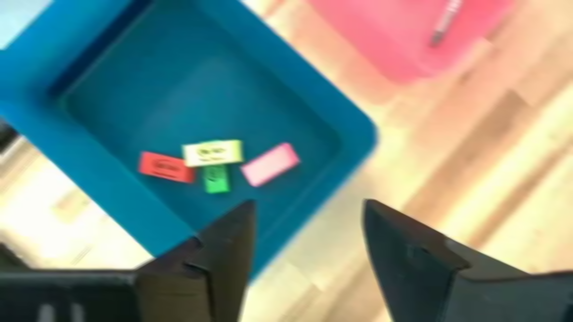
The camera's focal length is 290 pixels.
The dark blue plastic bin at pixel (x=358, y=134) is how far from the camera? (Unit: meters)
About 0.252 m

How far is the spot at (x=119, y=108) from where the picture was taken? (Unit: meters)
About 0.279 m

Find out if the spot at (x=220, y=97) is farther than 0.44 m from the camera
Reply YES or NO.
NO

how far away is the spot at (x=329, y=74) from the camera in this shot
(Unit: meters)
About 0.287 m

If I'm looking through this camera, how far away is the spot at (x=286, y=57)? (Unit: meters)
About 0.240 m

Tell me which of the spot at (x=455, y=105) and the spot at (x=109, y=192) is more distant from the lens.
The spot at (x=455, y=105)

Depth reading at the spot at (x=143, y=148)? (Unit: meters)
About 0.279 m

